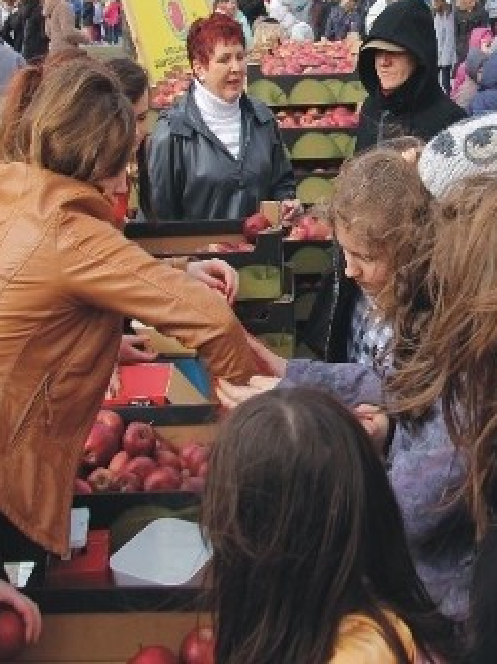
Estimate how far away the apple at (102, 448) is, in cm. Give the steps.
Edge pixels: (104, 425), (93, 469)
True span: about 12.0 cm
Span in the image = sqrt((104 - 93)^2 + (469 - 425)^2) = 45 px
Focal length: about 1170 px
Distance = focal length * true span / span in the image = 1170 * 12.0 / 45 = 312.0 cm
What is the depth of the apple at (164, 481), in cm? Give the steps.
Edge pixels: (143, 483), (181, 482)
True span: about 9.7 cm
Span in the image = sqrt((181 - 143)^2 + (483 - 482)^2) = 38 px
Distance = focal length * true span / span in the image = 1170 * 9.7 / 38 = 298.7 cm
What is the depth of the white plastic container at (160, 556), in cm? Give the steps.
Edge pixels: (111, 555), (210, 555)
True span: about 22.3 cm
Span in the image = 210 - 111 = 99 px
Distance = focal length * true span / span in the image = 1170 * 22.3 / 99 = 263.5 cm
